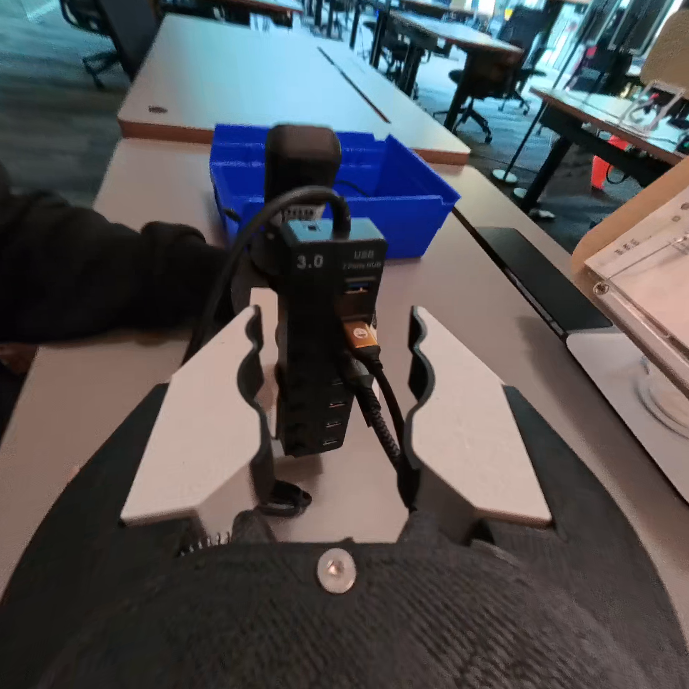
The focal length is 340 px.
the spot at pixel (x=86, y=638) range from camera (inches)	1.7
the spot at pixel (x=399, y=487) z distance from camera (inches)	11.1
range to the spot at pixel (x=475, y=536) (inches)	2.6
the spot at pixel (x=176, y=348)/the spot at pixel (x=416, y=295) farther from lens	spot at pixel (x=416, y=295)
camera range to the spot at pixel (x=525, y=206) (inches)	93.7
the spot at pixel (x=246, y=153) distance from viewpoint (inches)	19.1
